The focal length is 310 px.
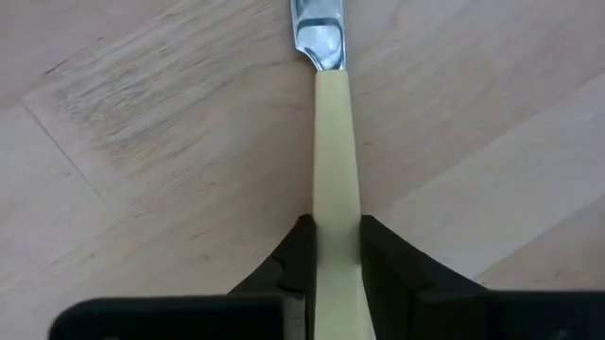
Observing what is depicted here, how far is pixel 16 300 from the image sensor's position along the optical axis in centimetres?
9.6

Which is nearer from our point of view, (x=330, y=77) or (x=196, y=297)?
(x=196, y=297)

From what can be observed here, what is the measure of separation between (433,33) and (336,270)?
79 millimetres

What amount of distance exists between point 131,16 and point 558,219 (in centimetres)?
15.3

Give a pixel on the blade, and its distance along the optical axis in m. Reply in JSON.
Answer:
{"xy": [319, 39], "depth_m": 0.087}

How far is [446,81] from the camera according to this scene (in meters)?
0.10

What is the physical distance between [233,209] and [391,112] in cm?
5.8

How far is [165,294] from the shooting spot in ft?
0.33

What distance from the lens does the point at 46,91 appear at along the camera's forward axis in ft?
0.28

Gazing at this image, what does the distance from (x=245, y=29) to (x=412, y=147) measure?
6.2 cm

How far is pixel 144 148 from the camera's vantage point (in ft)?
0.30

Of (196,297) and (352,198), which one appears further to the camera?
(352,198)

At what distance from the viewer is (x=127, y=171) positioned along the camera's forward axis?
9.1 cm

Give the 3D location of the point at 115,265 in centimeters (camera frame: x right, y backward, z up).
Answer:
(-6.0, -9.7, -3.0)

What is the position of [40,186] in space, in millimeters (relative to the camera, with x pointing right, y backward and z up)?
(-78, -90, -4)

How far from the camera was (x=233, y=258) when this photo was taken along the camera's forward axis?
0.10 m

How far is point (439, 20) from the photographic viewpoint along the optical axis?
9.0 cm

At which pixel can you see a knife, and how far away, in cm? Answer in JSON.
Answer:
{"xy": [331, 142], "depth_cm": 9.3}

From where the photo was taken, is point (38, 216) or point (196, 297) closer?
point (196, 297)
